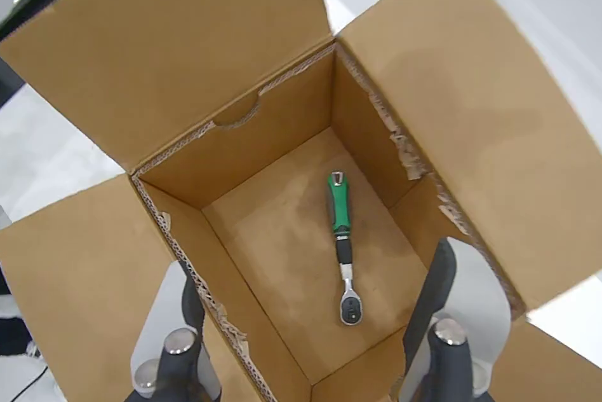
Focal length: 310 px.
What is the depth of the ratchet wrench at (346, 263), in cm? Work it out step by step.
Physical size ≈ 20.4 cm
Endpoints: (338, 171), (352, 325)
Apparent size = √((352 - 338)² + (325 - 171)²) = 155 px
Depth = focal length · physical size / apparent size = 310 · 20.4 / 155 = 40.8 cm
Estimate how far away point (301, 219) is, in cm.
43.4
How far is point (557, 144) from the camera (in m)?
0.251
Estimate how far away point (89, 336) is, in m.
0.250
